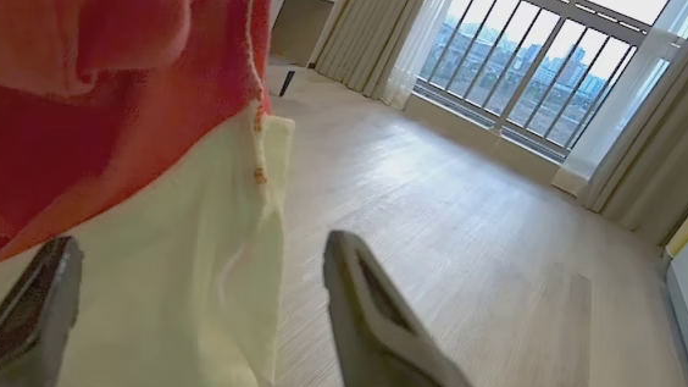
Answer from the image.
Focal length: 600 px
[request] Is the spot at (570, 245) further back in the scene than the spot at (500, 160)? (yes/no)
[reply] no
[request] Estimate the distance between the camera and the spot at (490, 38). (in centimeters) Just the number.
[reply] 366
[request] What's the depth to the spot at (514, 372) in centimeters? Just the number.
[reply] 142
